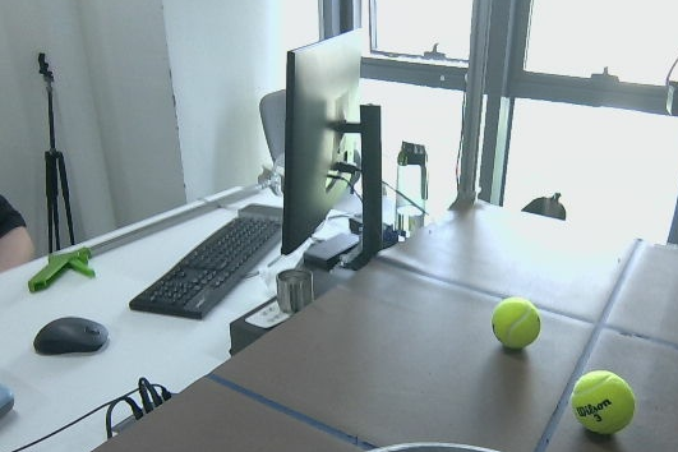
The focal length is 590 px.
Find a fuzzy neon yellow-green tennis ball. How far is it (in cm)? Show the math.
Location: (603, 399)
Edge pixels: (581, 423), (624, 381)
Apparent size = √((624 - 581)² + (423 - 381)²) = 60 px
Real size ≈ 6.6 cm
Depth = focal length × real size / apparent size = 590 × 6.6 / 60 = 64.9 cm
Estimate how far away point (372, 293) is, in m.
0.952
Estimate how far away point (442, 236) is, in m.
1.173
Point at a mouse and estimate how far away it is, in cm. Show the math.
Location: (67, 335)
Edge pixels: (69, 316), (71, 352)
Apparent size = √((71 - 69)² + (352 - 316)²) = 36 px
Real size ≈ 6.0 cm
Depth = focal length × real size / apparent size = 590 × 6.0 / 36 = 98.3 cm
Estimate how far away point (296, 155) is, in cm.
92.8
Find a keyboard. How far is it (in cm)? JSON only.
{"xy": [206, 276], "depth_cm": 115.7}
